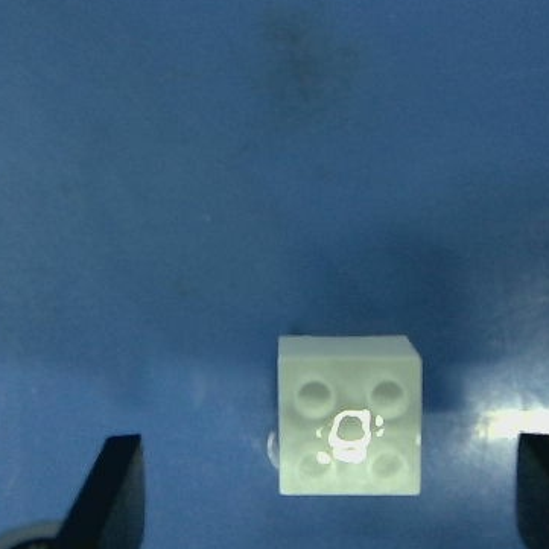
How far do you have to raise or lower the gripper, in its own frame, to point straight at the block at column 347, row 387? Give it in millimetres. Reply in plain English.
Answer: 12 millimeters up in the wrist view.
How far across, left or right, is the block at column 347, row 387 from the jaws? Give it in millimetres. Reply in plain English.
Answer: From here, 4 millimeters right.
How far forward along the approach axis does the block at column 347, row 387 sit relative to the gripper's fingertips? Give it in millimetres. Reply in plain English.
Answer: Roughly 7 millimeters ahead of the tips.
